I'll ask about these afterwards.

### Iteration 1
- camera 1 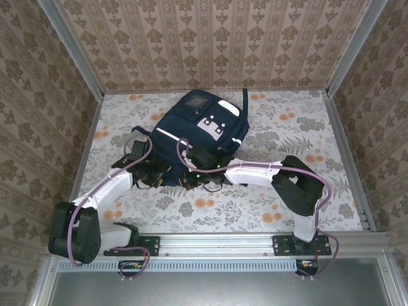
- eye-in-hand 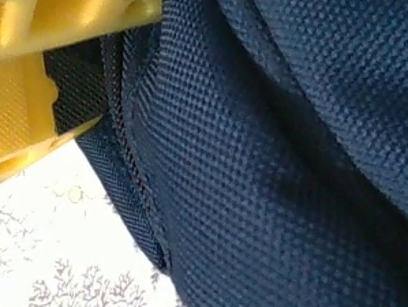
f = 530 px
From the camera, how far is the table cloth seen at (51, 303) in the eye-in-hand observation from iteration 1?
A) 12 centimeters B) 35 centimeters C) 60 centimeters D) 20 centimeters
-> D) 20 centimeters

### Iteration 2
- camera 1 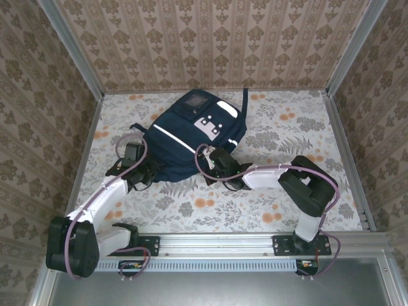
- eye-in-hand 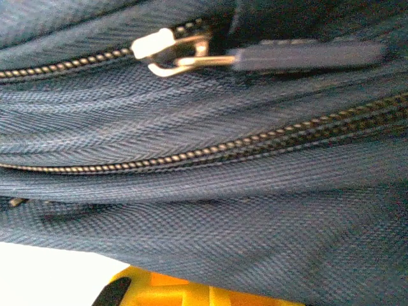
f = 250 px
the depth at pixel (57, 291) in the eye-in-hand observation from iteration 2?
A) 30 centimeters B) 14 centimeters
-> B) 14 centimeters

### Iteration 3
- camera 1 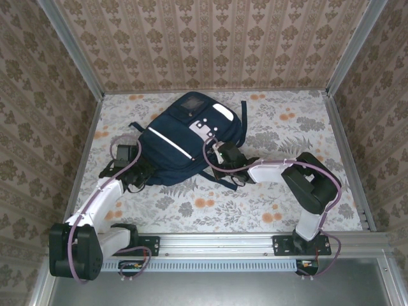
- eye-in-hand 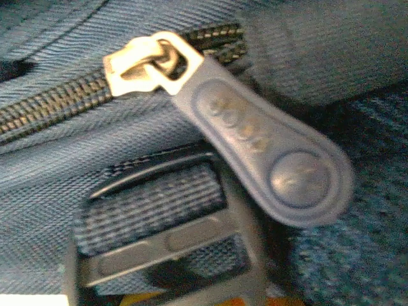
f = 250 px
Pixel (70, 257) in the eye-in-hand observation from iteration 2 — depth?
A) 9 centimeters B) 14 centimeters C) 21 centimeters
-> B) 14 centimeters
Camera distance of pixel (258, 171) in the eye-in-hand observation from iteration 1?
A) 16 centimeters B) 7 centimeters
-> B) 7 centimeters
